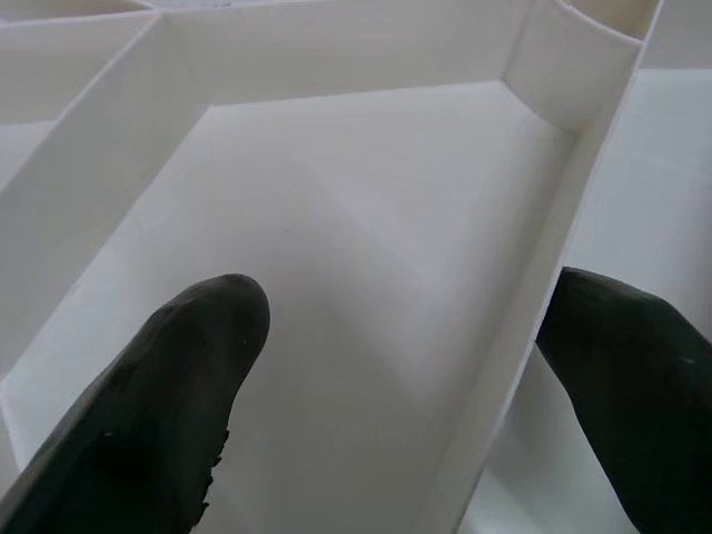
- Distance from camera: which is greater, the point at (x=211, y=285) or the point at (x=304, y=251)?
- The point at (x=304, y=251)
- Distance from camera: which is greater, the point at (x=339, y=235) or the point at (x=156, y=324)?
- The point at (x=339, y=235)
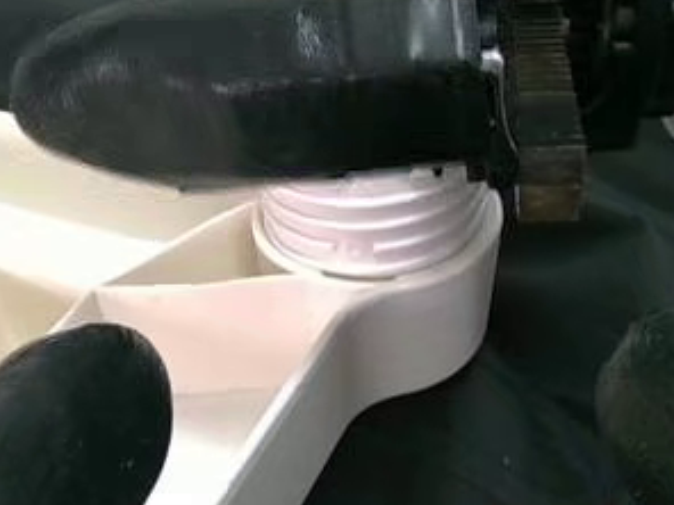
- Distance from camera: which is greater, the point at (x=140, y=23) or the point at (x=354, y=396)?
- The point at (x=354, y=396)
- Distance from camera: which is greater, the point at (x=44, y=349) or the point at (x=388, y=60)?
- The point at (x=388, y=60)
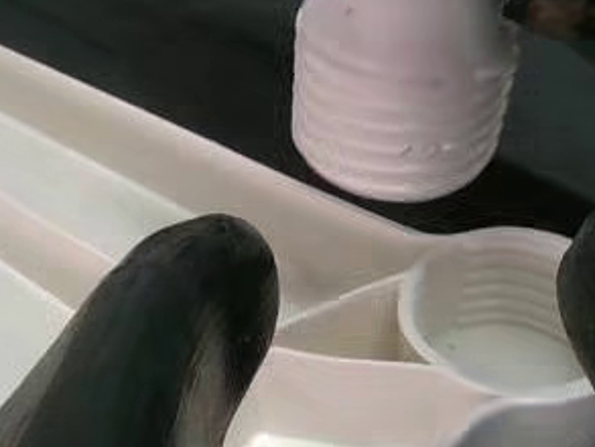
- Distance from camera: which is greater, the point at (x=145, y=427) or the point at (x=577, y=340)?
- The point at (x=577, y=340)
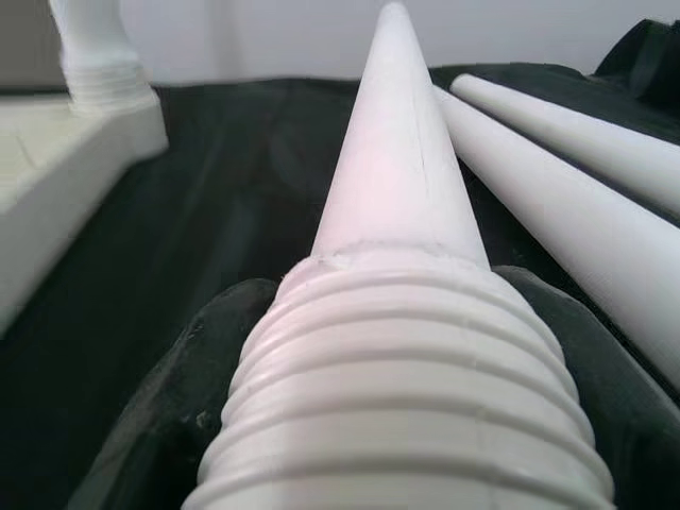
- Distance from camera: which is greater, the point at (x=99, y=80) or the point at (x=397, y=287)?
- The point at (x=99, y=80)
